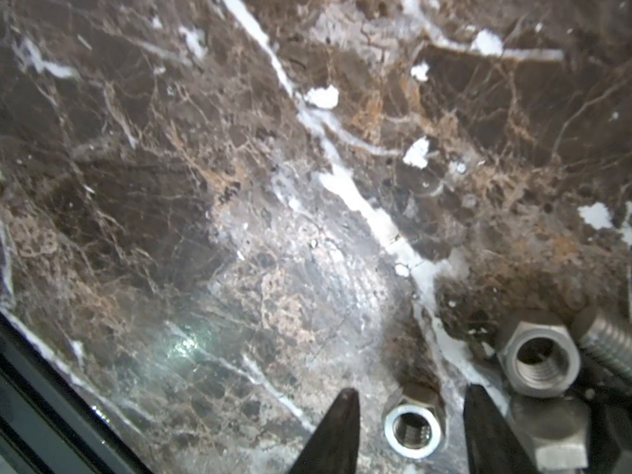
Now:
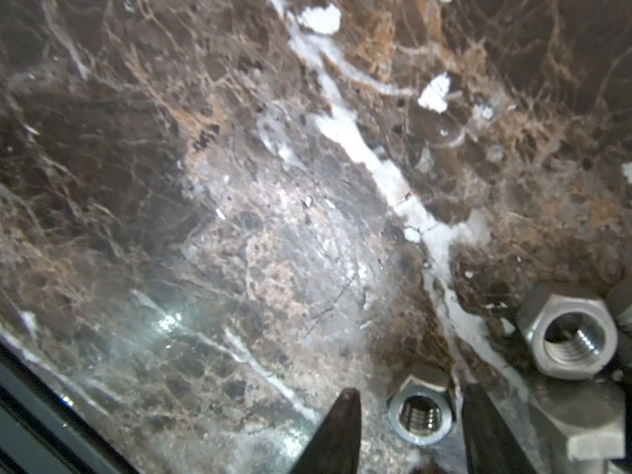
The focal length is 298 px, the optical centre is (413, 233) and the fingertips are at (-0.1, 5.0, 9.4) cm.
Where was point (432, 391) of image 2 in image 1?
[424, 409]
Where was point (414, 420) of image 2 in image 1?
[408, 436]
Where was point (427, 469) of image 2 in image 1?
out of view
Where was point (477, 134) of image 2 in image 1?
[453, 185]
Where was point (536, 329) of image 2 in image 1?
[508, 352]
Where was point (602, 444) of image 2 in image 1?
[567, 455]
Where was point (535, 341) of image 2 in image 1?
[508, 362]
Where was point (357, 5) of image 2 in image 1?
[351, 85]
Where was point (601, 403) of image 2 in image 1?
[568, 418]
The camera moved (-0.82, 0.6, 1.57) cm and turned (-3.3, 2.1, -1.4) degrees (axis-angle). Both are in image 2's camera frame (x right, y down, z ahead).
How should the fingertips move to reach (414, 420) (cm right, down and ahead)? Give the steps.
Match in image 1: (408, 436)
Lens distortion: small
Without the rotation = (408, 436) rotated by (3.3, -2.1, 1.4) degrees = (393, 412)
Parallax in x = 393 − 414 = -21 px
Pixels from centre = 393 − 413 = -20 px
Depth = (focal length × move right − pixels from centre × move ahead) / parallax = (298 × (-0.82) − (-20) × 1.57) / (-21) = (-244.36 − (-31.4)) / (-21) = -212.96 / (-21) = 10.1 cm
Right of the camera ≈ 0.0 cm
Down from the camera ≈ 5.9 cm
From the fingertips = (right, down, depth) − fingertips = (0.0, 5.9, 10.1) − (-0.1, 5.0, 9.4) = (0.1, 0.9, 0.7) cm
Would closing now pinch that exact spot? maybe
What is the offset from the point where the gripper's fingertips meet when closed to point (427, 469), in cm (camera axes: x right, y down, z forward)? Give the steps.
Match in image 1: out of view, so can't triangulate
Depth ≈ 11.2 cm
Right of the camera ≈ 0.5 cm
Down from the camera ≈ 8.3 cm
From the fingertips = (right, down, depth) − fingertips = (0.5, 8.3, 11.2) − (-0.1, 5.0, 9.4) = (0.6, 3.3, 1.8) cm
Would closing now pinch that exact spot? no
